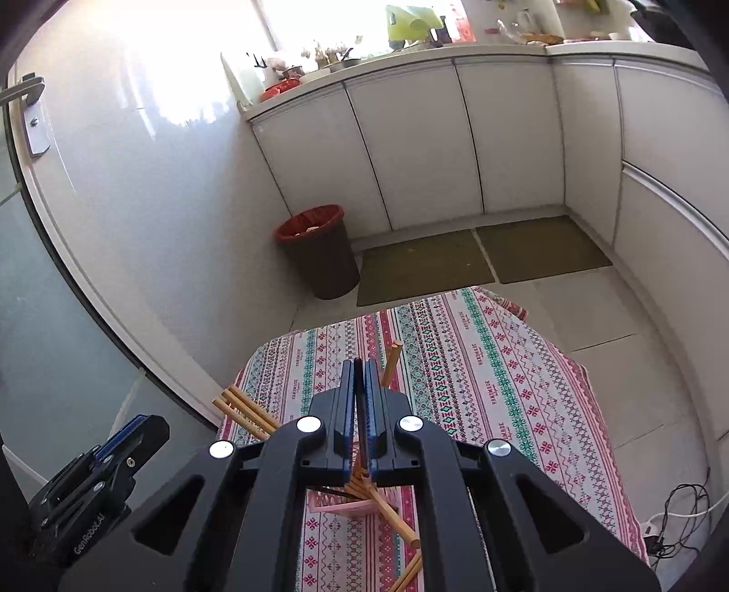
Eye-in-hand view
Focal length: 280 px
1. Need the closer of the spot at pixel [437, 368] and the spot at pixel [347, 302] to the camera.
spot at pixel [437, 368]
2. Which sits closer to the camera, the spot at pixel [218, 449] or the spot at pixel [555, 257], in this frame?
spot at pixel [218, 449]
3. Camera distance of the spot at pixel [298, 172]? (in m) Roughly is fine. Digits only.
1.03
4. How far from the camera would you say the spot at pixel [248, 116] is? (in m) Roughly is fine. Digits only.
0.86
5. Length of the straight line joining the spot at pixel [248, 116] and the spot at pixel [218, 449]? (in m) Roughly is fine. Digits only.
1.17
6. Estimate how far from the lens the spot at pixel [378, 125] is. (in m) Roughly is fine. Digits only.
0.88
